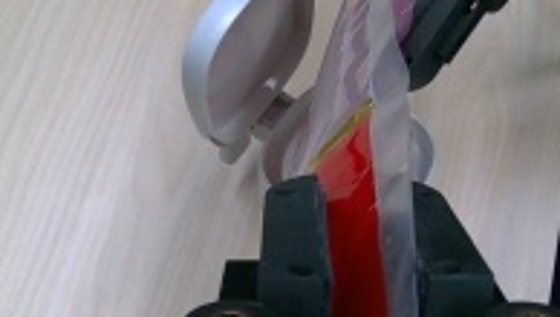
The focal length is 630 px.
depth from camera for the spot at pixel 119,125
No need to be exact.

~41cm

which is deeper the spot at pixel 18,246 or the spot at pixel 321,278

The spot at pixel 18,246

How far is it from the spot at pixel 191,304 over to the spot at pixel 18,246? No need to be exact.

~11cm

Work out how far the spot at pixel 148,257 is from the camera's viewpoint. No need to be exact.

~37cm

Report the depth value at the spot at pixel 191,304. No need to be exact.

~36cm

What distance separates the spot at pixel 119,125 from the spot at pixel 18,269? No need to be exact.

~11cm

